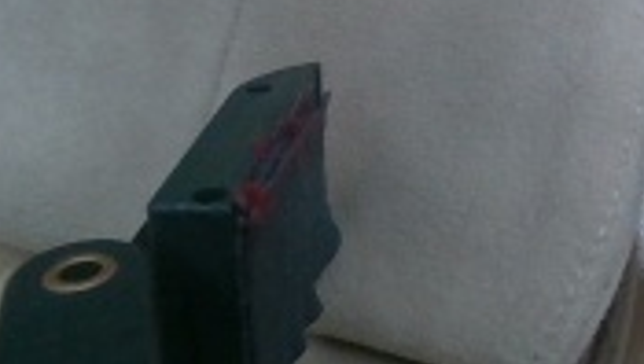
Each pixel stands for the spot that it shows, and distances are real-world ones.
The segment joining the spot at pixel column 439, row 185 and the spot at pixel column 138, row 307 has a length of 4.7 centimeters.
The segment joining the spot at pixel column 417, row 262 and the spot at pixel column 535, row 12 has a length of 3.6 centimeters.
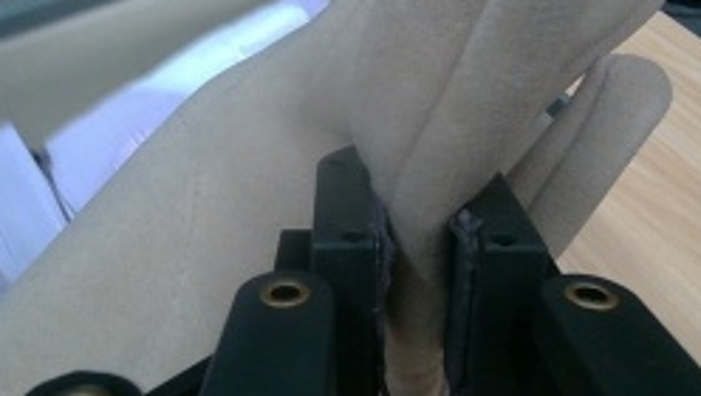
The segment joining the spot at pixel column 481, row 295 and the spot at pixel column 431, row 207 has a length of 1.7 centimeters.
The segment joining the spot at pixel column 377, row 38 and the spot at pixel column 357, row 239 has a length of 2.8 centimeters.
